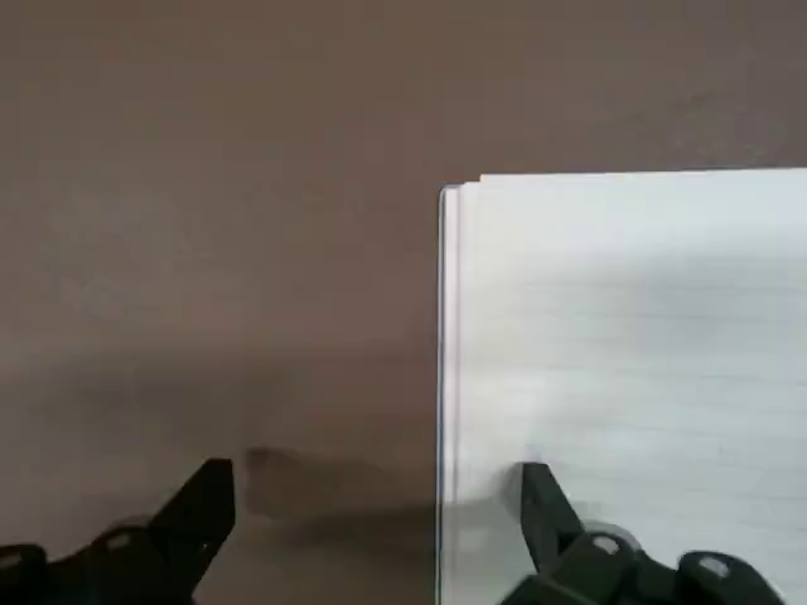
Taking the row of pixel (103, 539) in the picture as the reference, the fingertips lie above it.
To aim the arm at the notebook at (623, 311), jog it 70mm right and 52mm up.
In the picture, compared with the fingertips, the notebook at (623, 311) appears higher.
